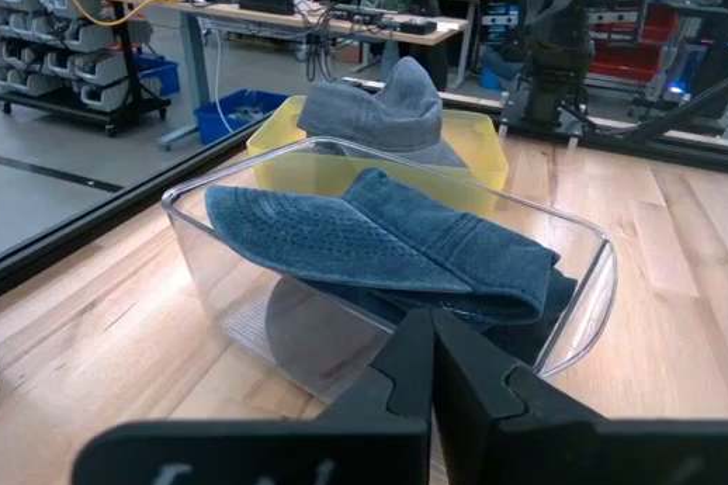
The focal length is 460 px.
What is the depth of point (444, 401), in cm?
8.6
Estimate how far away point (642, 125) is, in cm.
71.5
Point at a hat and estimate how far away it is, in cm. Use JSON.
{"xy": [437, 259], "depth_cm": 22.7}
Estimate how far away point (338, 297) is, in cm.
22.7
